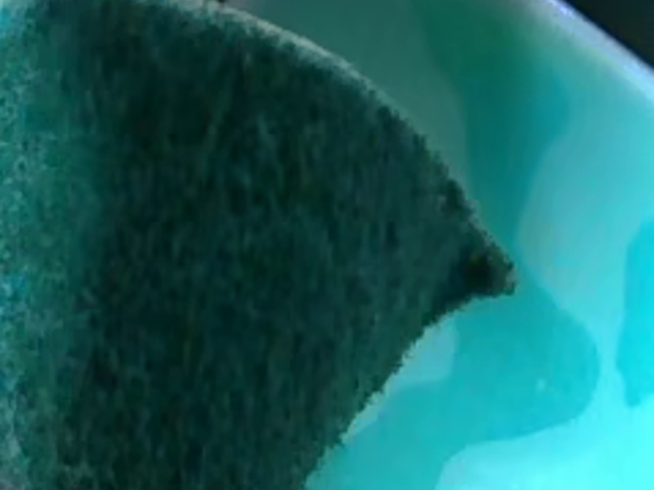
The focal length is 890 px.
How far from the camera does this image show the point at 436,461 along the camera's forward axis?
0.625 ft

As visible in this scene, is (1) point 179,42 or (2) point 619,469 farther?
(2) point 619,469

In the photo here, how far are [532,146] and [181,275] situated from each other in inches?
5.72

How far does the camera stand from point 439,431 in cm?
19.1

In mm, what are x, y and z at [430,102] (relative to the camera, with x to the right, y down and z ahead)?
(20, -30, 198)

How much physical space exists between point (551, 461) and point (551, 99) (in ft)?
0.251

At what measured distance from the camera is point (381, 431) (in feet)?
0.616

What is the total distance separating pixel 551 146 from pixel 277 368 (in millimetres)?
145

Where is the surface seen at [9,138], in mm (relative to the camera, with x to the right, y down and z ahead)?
(-26, -9, 70)

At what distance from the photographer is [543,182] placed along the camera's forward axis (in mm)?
204

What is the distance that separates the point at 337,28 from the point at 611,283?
8.0 cm

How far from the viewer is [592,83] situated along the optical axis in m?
0.209

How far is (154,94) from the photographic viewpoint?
7.3 cm

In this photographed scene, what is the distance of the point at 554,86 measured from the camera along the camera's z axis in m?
0.207

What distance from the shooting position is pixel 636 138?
21.2 centimetres

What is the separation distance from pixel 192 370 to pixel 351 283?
1.6cm

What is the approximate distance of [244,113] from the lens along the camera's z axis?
7.5 centimetres

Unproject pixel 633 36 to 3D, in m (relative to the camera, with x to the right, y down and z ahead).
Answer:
(0.062, -0.044, 0.208)

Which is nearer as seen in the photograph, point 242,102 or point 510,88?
point 242,102

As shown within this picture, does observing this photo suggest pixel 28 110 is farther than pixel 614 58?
No
